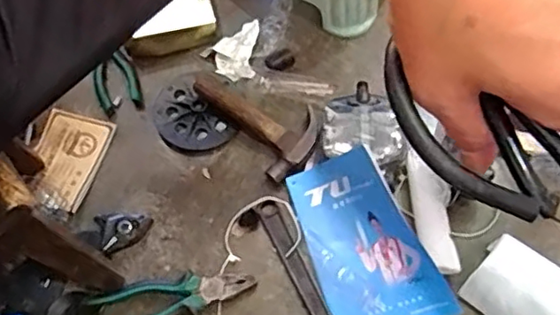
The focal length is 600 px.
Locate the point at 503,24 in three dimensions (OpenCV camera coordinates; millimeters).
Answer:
(80, -47, 215)

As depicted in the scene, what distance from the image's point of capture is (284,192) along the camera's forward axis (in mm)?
717

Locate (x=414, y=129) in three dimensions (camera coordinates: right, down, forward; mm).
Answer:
(56, -12, 251)

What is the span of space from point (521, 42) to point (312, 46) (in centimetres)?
61.3

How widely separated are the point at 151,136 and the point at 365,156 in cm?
29.6

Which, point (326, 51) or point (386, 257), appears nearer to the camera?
point (386, 257)

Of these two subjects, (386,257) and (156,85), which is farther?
(156,85)

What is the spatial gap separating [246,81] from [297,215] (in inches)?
8.11

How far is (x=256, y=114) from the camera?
74.5 centimetres

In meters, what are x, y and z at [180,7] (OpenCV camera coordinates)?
(-0.172, -0.257, 1.044)

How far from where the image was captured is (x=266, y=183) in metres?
0.735

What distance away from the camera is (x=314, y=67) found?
818mm

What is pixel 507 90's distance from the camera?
235 millimetres

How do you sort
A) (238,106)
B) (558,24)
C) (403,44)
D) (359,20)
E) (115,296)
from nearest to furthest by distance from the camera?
(558,24)
(403,44)
(115,296)
(238,106)
(359,20)

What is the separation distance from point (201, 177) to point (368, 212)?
215 mm

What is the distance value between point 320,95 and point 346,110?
6.7cm

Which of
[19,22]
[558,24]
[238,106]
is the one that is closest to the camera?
[558,24]

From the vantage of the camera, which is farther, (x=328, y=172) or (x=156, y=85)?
(x=156, y=85)

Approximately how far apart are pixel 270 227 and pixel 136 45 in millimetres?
324

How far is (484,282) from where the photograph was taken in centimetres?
62.1

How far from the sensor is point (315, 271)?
2.219 feet

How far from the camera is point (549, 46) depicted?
0.716ft

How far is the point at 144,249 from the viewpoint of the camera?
70.9cm
